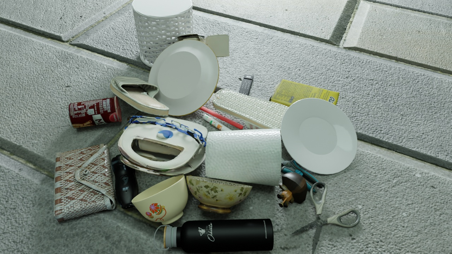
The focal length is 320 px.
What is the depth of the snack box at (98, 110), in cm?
86.7
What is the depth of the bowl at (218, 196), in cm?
68.7
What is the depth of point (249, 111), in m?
0.869
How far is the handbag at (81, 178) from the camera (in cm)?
73.6
